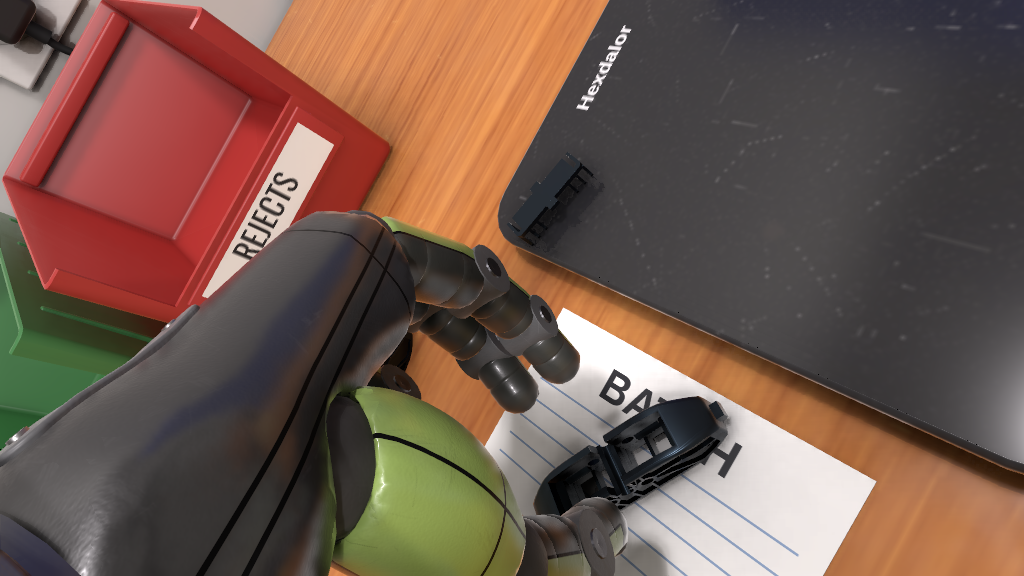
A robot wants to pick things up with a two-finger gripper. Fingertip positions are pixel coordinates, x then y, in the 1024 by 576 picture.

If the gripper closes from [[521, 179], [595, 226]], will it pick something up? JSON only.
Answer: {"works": true}

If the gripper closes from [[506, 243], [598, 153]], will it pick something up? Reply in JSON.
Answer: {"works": true}

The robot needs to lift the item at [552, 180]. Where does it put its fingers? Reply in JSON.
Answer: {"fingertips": [[527, 185], [584, 222]]}

